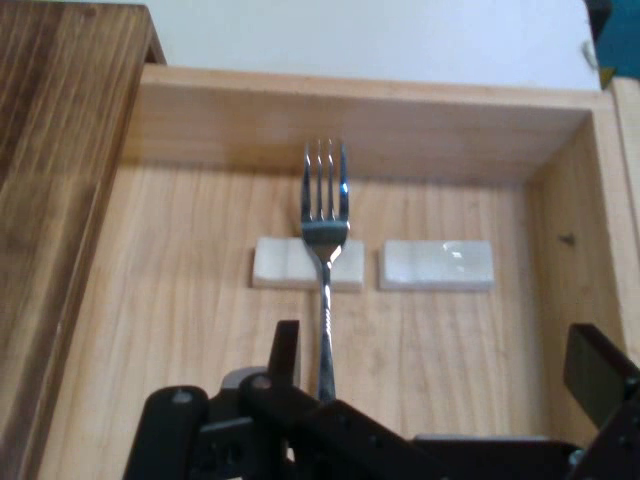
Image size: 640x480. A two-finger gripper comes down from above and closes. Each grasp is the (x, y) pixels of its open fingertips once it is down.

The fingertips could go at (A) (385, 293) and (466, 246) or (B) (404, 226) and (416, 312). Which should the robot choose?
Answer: B

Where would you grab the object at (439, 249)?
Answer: [[431, 236], [437, 304]]

